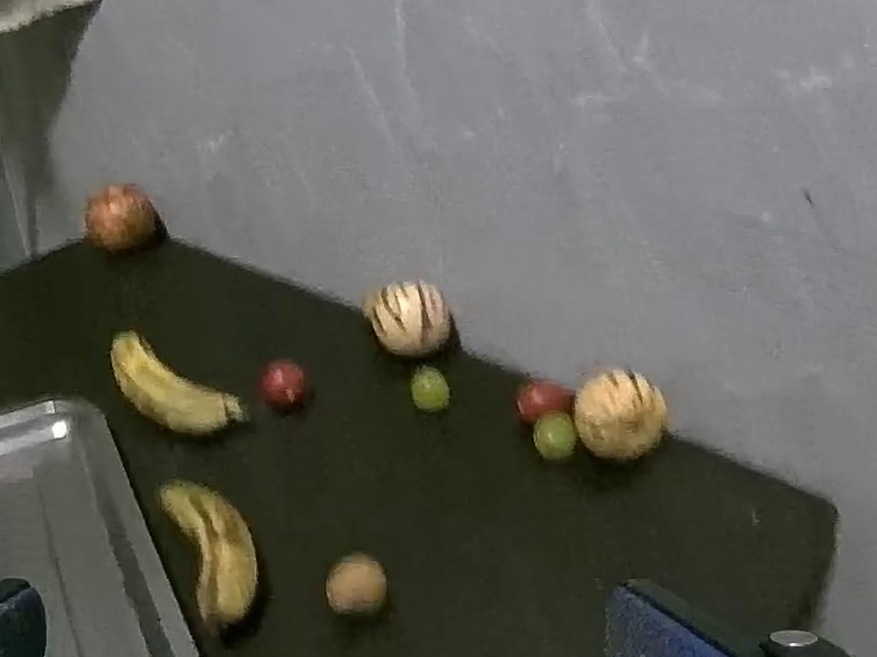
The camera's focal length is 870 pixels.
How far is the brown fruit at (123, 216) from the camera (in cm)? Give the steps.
Real size: about 6.7 cm
Endpoints: (85, 229), (154, 206)
Size in the image = sqrt((154 - 85)^2 + (229 - 206)^2) = 73 px
Depth = focal length * real size / size in the image = 870 * 6.7 / 73 = 79.8 cm
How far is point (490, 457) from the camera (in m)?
0.51
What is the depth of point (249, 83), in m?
0.64
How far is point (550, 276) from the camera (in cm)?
53.1
